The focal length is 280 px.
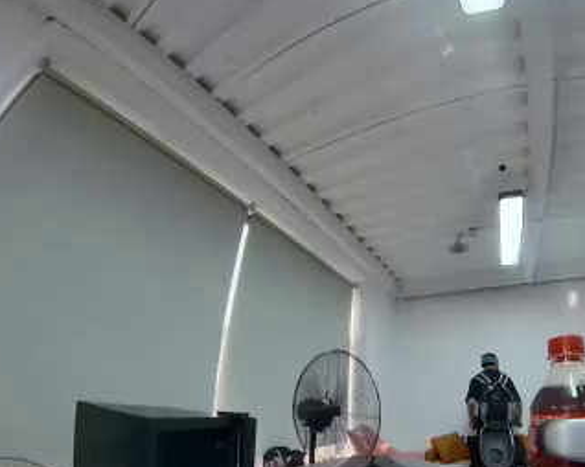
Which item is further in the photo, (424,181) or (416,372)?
(416,372)

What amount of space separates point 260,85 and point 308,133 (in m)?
0.508

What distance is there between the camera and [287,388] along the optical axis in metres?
2.217

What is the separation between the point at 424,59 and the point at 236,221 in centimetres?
176.5

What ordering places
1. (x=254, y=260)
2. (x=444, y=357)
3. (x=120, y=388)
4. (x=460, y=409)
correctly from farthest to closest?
(x=444, y=357) → (x=460, y=409) → (x=254, y=260) → (x=120, y=388)

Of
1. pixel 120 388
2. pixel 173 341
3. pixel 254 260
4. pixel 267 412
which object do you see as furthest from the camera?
pixel 254 260

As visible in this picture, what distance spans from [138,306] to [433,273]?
3.754 meters

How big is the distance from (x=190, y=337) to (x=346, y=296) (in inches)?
85.52

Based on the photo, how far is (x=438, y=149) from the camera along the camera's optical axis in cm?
208.6

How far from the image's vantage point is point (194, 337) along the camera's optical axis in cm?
177.1

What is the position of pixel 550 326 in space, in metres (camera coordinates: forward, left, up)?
(2.543, -3.427, -1.053)

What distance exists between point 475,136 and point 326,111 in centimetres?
113.4

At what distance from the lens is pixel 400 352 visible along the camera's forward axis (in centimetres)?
377.8

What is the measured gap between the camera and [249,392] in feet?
6.295

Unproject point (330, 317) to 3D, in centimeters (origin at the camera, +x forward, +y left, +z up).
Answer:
(303.2, -40.5, -93.5)

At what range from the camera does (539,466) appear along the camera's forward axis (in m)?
0.085

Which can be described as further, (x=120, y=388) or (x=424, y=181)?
(x=424, y=181)

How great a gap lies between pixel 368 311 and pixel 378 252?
80.8 cm

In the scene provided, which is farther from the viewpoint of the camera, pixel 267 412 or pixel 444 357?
pixel 444 357

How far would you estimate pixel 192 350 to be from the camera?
1729 mm

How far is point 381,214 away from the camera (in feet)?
9.625

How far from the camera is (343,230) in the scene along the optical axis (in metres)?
3.139

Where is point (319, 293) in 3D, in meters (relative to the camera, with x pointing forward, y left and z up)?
(2.986, -0.276, -0.640)
